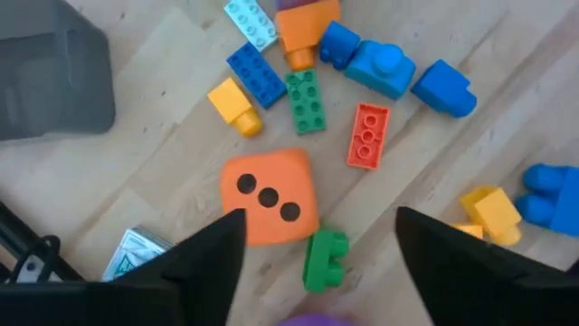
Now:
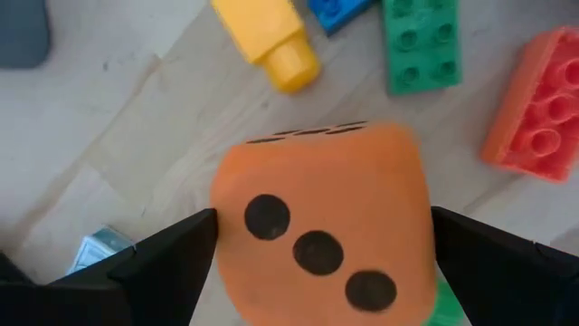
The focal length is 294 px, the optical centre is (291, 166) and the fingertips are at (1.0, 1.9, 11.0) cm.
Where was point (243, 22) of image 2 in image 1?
[224, 105]
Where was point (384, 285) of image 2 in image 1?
[296, 208]
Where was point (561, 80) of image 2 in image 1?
[365, 123]
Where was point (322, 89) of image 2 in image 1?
[265, 135]
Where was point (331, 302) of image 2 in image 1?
[274, 218]
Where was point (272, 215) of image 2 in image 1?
[248, 182]
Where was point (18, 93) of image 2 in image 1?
[89, 149]
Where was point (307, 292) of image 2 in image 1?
[263, 215]
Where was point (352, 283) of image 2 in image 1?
[282, 209]
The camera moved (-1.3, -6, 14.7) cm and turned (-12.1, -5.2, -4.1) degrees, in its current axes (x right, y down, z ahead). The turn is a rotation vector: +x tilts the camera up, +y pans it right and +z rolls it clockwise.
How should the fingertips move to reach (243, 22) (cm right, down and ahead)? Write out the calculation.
Match in image 1: (224, 105)
Lens distortion: small, but the shift is too small to rely on once the turn is undone
Estimated depth ≈ 13.7 cm
Right of the camera = (x − centre x) × depth / focal length = (243 − 291) × 13.7 / 294 = -2.2 cm
Down from the camera = (y − centre y) × depth / focal length = (22 − 166) × 13.7 / 294 = -6.7 cm
From the fingertips = (right, down, depth) − fingertips = (-2.2, -6.7, 13.7) − (1.0, 1.9, 11.0) = (-3.2, -8.6, 2.7) cm
Between the fingers? no
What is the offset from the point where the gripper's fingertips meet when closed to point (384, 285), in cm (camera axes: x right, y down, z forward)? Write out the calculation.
Match in image 1: (296, 208)
Lens distortion: small
Without the rotation = (296, 208) rotated by (12.1, 5.2, 4.1) degrees = (322, 147)
Disparity in y = 147 − 285 = -138 px
Pixels from centre = 147 − 166 = -19 px
Depth = (focal length × move down − pixels from centre × move ahead) / disparity = (294 × (-6) − (-19) × 14.7) / (-138) = (-1764 − (-279.3)) / (-138) = -1484.7 / (-138) = 10.8 cm
Right of the camera = (x − centre x) × depth / focal length = (384 − 291) × 10.8 / 294 = 3.4 cm
Down from the camera = (y − centre y) × depth / focal length = (285 − 166) × 10.8 / 294 = 4.4 cm
From the fingertips = (right, down, depth) − fingertips = (3.4, 4.4, 10.8) − (1.0, 1.9, 11.0) = (2.4, 2.5, -0.2) cm
Between the fingers? no
